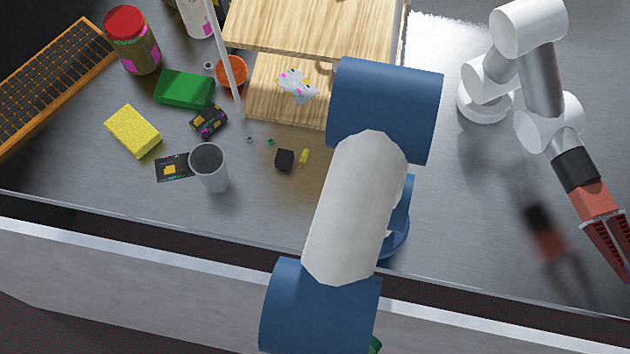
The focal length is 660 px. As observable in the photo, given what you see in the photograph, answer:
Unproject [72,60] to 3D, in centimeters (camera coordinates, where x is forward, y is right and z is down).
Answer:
(142.7, -52.0, -24.9)

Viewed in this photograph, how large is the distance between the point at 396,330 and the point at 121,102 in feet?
2.446

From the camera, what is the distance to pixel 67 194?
1.324 m

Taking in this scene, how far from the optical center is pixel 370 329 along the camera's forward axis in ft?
2.099

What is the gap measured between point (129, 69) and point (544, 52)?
2.755 ft

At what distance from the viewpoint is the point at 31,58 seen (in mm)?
1454

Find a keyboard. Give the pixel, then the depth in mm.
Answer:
(35,89), 1402 mm

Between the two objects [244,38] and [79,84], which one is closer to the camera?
[244,38]

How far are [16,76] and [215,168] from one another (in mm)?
492

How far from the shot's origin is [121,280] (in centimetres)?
127.7

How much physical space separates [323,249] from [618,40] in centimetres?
105.4

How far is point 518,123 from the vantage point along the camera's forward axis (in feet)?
3.962

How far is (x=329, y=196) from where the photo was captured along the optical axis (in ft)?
2.250

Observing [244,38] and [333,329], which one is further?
[244,38]

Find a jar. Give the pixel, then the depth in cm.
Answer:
[132, 39], 131.4 cm

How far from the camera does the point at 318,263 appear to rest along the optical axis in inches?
26.39

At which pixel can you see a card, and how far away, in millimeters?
[296, 86], 1379 millimeters

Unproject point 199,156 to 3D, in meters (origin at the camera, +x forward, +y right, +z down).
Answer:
(1.255, -0.219, -0.039)

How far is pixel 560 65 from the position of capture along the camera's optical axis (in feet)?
4.579

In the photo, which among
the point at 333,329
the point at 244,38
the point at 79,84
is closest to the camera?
the point at 333,329
